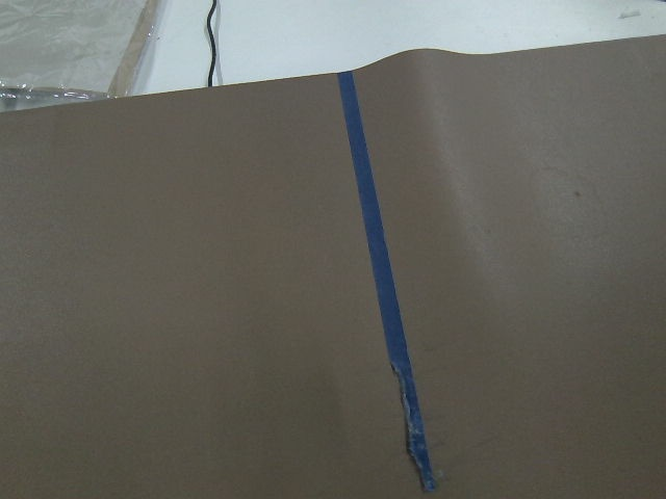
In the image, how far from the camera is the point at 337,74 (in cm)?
33.0

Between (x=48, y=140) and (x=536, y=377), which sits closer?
(x=536, y=377)

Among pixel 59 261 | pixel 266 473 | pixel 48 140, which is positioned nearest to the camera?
pixel 266 473

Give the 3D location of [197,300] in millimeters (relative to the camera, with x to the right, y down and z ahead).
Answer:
(-74, 27, 264)

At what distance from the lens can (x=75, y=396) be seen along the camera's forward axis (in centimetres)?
24.4

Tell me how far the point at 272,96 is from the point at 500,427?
0.793 ft

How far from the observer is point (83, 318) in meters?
0.262

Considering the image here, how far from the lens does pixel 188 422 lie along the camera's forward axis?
0.777 ft

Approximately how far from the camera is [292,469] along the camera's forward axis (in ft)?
0.741

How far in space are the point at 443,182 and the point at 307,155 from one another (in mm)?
85

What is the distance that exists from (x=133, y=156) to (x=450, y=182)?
0.198 m

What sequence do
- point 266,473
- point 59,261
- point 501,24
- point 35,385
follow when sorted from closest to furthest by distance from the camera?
point 266,473 < point 35,385 < point 59,261 < point 501,24

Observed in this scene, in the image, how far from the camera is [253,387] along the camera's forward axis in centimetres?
24.3

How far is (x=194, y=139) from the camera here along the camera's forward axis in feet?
1.018

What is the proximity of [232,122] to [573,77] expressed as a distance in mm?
229

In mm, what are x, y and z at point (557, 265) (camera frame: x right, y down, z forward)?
(123, 7, 265)

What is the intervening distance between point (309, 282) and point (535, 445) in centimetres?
13.7

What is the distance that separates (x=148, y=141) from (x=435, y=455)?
0.250m

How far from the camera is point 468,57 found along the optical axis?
13.04 inches

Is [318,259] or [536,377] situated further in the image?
[318,259]

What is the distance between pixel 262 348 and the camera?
0.251 metres

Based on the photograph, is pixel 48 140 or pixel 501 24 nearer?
pixel 48 140

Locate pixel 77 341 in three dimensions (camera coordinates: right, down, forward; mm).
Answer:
(-136, 47, 256)
